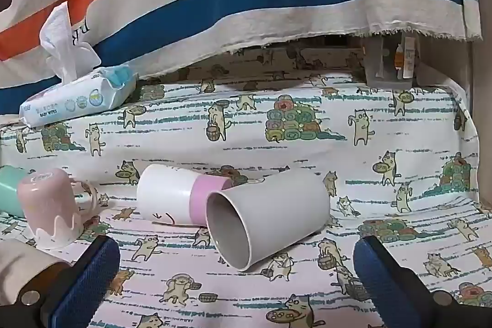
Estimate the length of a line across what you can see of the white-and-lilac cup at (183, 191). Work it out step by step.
Real span ≈ 7.0 cm
Edges: (177, 225), (187, 169)
Span in pixels = sqrt((187 - 177)^2 + (225 - 169)^2) = 57 px
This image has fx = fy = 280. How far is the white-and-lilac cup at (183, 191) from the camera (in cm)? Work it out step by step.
Distance from the camera = focal length * real span / span in pixels = 280 * 7.0 / 57 = 34.4 cm
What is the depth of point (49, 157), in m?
0.432
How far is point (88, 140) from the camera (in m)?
0.404
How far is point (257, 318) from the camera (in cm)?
20.0
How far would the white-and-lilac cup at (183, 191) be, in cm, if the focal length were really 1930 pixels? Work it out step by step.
Distance from the camera = focal length * real span / span in pixels = 1930 * 7.0 / 57 = 237.0 cm
